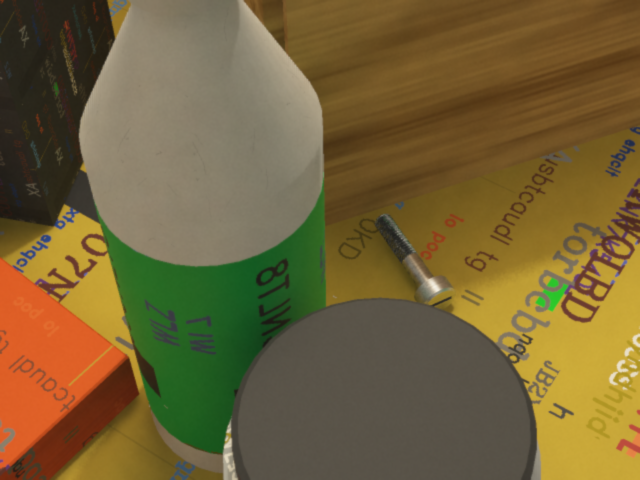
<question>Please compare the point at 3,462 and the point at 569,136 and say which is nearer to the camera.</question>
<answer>The point at 3,462</answer>
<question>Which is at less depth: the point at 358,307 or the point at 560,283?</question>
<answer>The point at 358,307</answer>
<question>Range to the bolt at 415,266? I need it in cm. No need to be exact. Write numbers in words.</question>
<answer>Forty-six centimetres</answer>
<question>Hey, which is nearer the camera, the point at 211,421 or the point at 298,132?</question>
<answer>The point at 298,132</answer>
